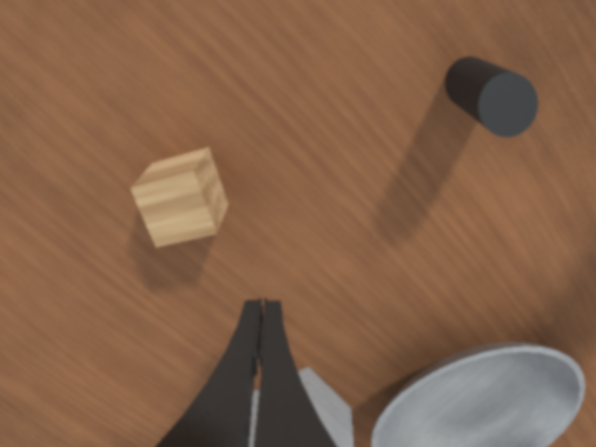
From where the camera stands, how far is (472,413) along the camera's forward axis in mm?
215

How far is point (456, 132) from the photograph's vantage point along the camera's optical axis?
0.149 meters

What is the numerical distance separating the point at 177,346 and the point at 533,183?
0.564 ft

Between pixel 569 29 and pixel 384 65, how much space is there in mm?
71

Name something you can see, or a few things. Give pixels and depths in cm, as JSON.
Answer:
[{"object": "cylinder", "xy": [492, 96], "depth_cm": 11.0}, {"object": "bowl", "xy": [478, 413], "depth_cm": 21.5}, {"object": "block", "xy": [182, 198], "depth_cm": 13.9}]

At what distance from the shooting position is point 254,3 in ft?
0.430

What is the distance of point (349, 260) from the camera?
0.575ft

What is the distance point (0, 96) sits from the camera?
14.4 centimetres

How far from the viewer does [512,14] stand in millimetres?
128

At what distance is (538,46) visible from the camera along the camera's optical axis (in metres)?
0.132

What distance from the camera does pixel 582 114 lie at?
0.467 ft

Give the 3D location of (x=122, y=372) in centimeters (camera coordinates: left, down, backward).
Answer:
(9.2, 7.7, -21.2)

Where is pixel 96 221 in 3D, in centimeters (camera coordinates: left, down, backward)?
(8.3, -0.1, -17.0)
